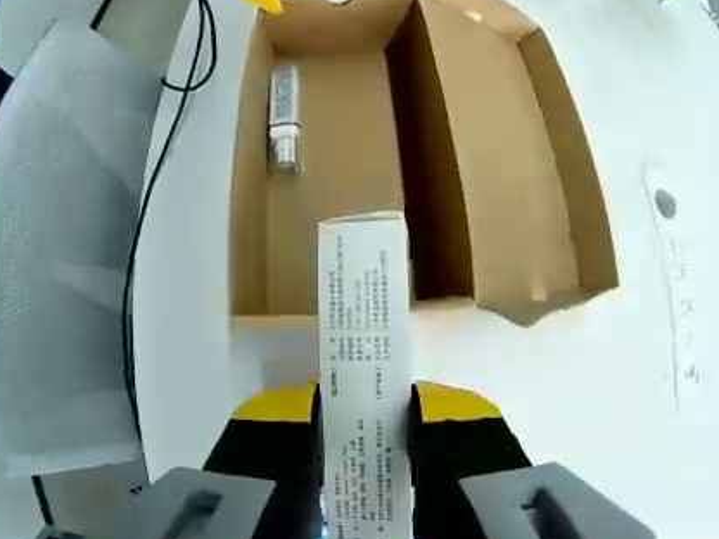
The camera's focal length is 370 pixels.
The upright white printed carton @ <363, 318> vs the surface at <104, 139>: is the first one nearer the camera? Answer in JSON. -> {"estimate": true}
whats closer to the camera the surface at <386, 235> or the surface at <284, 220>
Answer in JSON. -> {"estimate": "surface at <386, 235>"}
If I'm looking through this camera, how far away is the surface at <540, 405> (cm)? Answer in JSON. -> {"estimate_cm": 28.8}
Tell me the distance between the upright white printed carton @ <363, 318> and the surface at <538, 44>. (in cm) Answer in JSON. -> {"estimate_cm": 38.3}
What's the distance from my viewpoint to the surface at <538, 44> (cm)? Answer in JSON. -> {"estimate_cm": 31.0}
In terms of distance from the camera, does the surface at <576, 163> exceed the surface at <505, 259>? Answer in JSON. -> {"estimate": true}
